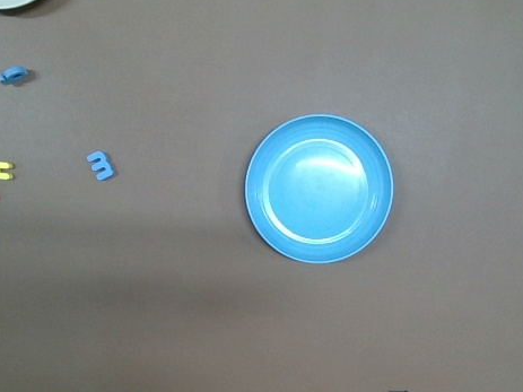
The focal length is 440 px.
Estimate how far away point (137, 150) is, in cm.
59.4
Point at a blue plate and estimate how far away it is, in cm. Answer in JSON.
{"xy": [317, 188], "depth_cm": 60.0}
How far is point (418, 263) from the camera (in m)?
0.622
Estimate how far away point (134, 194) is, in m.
0.603
